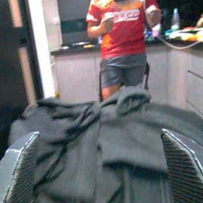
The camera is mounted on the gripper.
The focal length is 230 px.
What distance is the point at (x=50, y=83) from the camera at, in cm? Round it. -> Approx. 126 cm.
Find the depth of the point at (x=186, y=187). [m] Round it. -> Approx. 0.09 m.
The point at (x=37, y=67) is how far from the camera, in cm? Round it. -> Approx. 109 cm.
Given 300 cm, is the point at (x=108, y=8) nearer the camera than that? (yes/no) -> Yes.
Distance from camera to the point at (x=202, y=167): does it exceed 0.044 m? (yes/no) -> Yes.
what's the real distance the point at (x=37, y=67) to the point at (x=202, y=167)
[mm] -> Approx. 1080 mm.
